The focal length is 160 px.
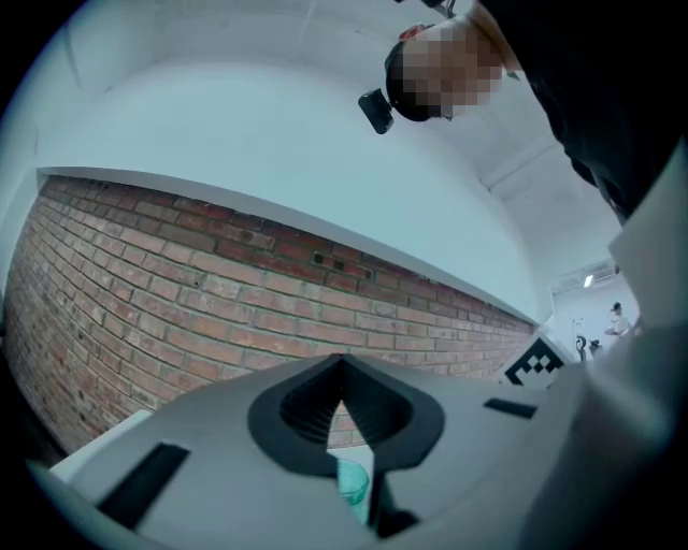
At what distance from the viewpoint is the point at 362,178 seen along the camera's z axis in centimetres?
51.2

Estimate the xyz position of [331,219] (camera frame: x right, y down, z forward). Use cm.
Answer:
(-2.7, -14.7, 42.0)

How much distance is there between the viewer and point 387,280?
61.2cm

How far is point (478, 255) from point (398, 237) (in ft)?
2.021

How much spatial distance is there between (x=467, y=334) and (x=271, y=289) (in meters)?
0.979

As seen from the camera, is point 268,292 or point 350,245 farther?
point 350,245

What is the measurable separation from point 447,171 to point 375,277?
0.982m

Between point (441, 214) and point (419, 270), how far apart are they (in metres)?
0.313

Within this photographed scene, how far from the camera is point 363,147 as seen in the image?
22.60 inches

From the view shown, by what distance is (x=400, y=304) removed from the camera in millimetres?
607

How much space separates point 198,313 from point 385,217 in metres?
0.628

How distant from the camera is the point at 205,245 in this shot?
40.4 centimetres

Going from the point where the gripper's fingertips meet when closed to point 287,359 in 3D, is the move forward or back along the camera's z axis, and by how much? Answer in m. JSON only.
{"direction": "forward", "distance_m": 0.307}

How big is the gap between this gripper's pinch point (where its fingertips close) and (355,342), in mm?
429

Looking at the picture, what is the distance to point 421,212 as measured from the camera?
594mm

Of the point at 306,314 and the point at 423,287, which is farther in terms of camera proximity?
the point at 423,287

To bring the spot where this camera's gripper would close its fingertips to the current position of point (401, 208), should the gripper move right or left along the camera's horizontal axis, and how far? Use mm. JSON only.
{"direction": "right", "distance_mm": 208}

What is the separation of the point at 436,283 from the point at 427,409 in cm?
80.5

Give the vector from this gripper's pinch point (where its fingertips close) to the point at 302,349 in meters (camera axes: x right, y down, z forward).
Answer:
(-0.122, 0.165, 0.330)

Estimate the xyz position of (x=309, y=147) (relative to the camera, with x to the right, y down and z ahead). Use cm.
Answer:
(-11.1, -43.2, 46.3)

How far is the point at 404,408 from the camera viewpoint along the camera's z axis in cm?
5.3

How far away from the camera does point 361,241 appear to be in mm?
480

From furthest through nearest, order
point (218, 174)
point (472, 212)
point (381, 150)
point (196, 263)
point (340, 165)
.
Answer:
point (472, 212)
point (381, 150)
point (340, 165)
point (196, 263)
point (218, 174)

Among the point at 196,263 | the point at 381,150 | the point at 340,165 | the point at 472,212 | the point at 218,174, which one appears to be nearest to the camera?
the point at 218,174

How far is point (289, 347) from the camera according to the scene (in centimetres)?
42.8

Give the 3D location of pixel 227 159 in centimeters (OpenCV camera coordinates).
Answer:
(-32.6, -32.9, 34.7)

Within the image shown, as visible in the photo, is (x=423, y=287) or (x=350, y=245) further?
(x=423, y=287)
